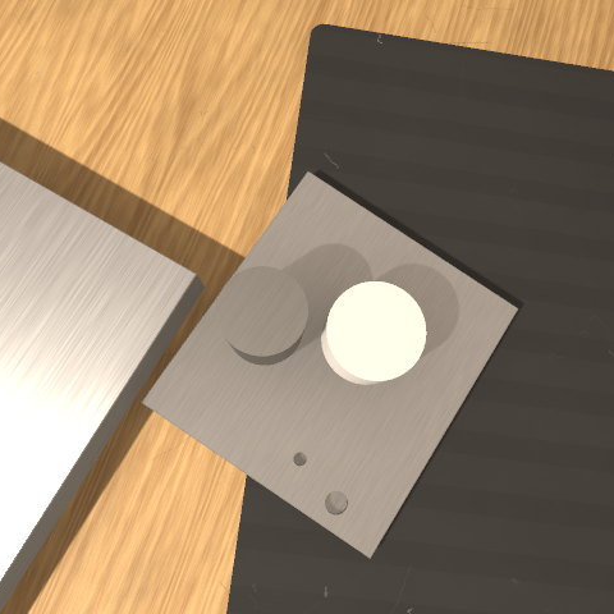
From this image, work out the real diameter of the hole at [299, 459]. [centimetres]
0.6
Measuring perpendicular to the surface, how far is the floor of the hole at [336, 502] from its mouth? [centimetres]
0.4
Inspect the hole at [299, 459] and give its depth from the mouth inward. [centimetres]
0.5
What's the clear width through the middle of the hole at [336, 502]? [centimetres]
1.1
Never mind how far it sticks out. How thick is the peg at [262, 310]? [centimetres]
3.8
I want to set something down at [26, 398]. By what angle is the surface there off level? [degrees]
0
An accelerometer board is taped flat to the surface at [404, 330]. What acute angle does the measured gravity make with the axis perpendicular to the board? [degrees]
0
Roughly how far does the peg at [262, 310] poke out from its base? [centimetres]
4.5
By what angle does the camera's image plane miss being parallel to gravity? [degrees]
79
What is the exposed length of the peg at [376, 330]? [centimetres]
3.2
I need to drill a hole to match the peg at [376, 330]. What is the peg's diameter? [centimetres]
4.5
